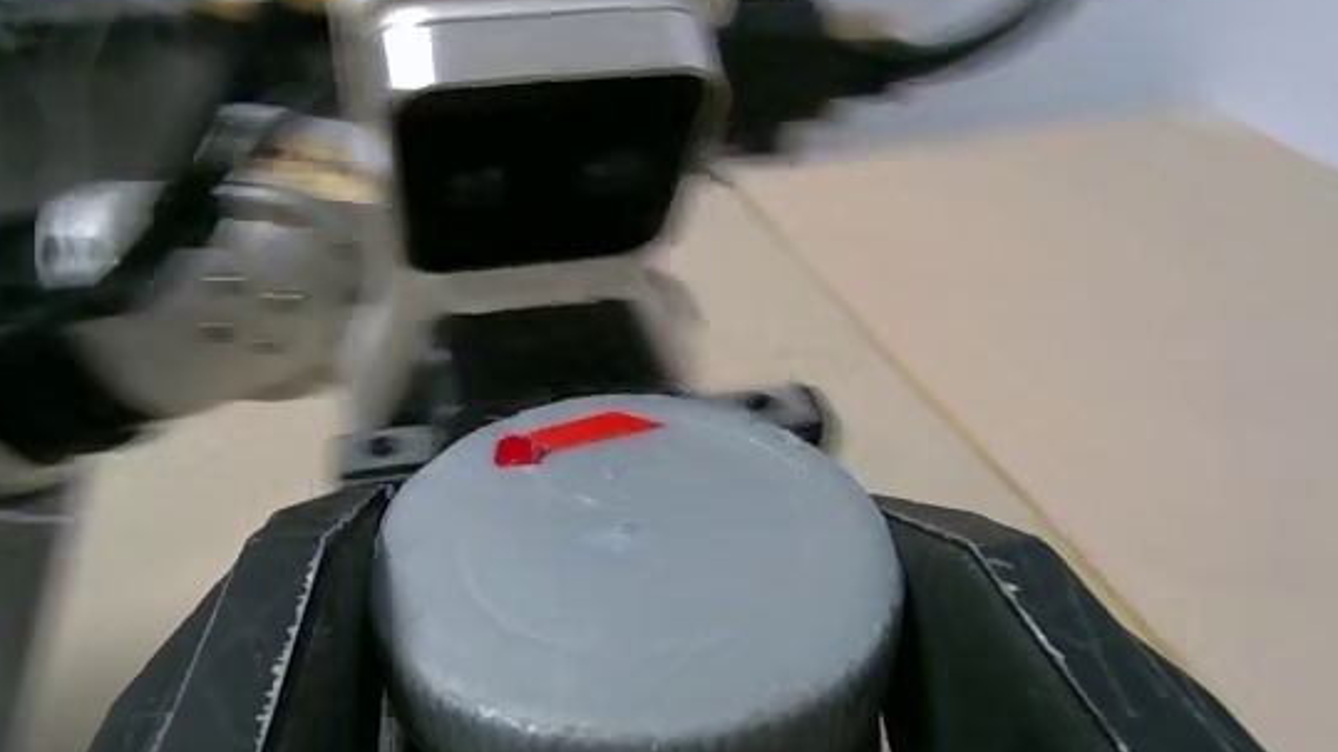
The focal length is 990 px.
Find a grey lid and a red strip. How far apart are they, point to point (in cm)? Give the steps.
Grey lid: pixel (636, 626), depth ≈ 7.8 cm
Red strip: pixel (614, 425), depth ≈ 10.6 cm
Gap across the image ≈ 1.6 cm
Depth gap = 10.6 - 7.8 = 2.8 cm
Distance = √(gap across the image² + depth gap²) = √(1.6² + 2.8²) = 3.2 cm
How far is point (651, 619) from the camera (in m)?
0.079
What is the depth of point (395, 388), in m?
0.164
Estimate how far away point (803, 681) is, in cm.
7.4
